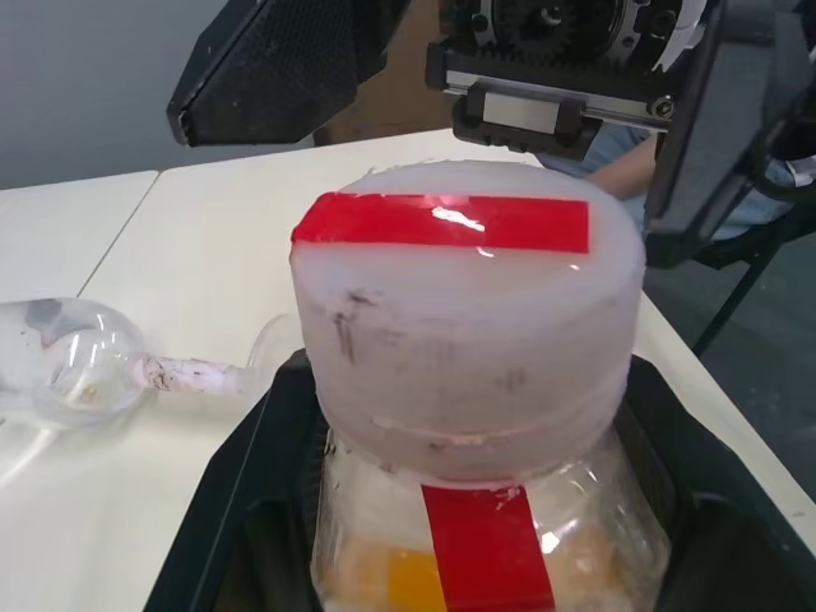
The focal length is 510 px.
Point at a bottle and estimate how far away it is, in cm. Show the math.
Position in the image: (437, 500)
Edge pixels: (320, 402), (625, 381)
Size in the image = √((625 - 320)² + (402 - 381)²) = 306 px
Real size ≈ 3.9 cm
Depth = focal length × real size / size in the image = 510 × 3.9 / 306 = 6.5 cm
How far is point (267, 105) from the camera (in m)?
0.09
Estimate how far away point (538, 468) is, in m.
0.06
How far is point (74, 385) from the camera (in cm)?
23.7
